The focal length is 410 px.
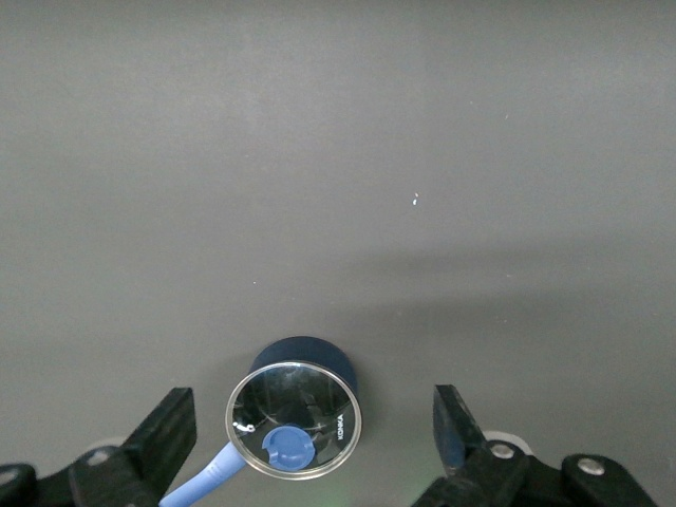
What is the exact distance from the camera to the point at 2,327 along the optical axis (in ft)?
1.907

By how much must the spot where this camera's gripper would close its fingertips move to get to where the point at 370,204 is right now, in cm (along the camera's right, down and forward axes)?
(4.8, -13.1, 36.4)

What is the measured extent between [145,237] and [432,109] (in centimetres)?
40.7

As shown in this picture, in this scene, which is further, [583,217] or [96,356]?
[96,356]

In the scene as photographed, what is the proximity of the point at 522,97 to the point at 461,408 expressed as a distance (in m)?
0.473

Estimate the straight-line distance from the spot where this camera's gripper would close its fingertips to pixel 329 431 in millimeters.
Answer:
398

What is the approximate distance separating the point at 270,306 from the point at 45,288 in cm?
31.6

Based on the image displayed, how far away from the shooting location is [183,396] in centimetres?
14.3

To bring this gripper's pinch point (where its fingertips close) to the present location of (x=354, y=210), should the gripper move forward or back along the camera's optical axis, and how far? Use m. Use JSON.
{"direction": "forward", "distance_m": 0.366}

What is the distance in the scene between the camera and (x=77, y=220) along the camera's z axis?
1.775 feet

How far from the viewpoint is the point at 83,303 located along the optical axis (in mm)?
570

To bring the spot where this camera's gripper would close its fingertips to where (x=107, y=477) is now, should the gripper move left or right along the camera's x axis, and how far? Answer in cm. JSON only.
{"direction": "left", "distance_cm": 4.5}

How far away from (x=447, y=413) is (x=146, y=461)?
0.297 feet

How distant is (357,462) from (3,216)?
1.992ft

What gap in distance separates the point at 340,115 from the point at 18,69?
0.398 m

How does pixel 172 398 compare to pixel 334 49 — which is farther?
pixel 334 49

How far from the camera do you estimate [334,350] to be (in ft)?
1.863

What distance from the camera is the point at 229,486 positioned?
25.12 inches

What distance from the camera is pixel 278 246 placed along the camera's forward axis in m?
0.544

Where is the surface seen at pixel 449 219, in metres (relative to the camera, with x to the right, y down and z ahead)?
(0.140, -0.050, 0.531)

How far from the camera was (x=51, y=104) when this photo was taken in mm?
507

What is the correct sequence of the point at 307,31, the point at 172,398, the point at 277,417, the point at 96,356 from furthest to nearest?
the point at 96,356 > the point at 277,417 > the point at 307,31 > the point at 172,398

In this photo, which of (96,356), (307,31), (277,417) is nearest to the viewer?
(307,31)

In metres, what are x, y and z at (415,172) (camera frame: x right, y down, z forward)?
(0.094, -0.108, 0.518)

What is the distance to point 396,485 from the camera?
2.072 ft

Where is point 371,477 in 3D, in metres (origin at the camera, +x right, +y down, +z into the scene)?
(0.046, 0.340, 0.630)

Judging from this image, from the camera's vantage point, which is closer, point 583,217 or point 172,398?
point 172,398
